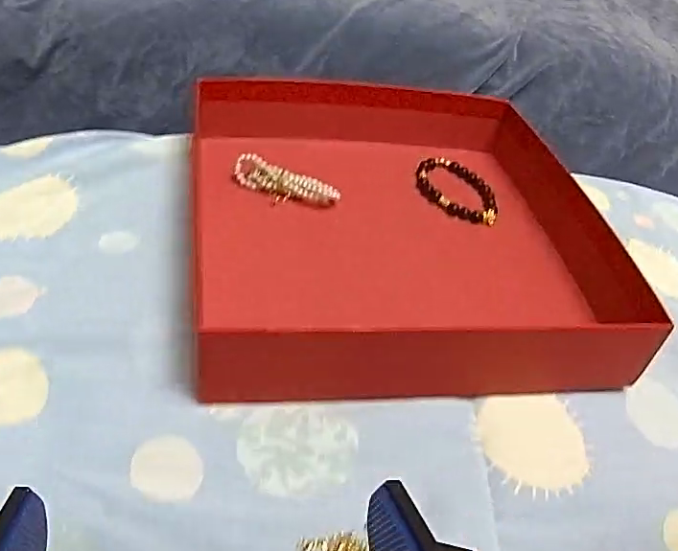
Range to the point at (176, 111) in inches? Leave out the unit.
=> 31.2
Which has the larger distance to the camera, the point at (426, 388) or the point at (427, 270)?
=> point at (427, 270)
Quick one: the point at (409, 286) or the point at (87, 505), which is farther out from the camera?
=> point at (409, 286)
Measure the point at (87, 505) to the point at (409, 286), straight line. I need it in inches. Leave out the unit.
=> 8.2
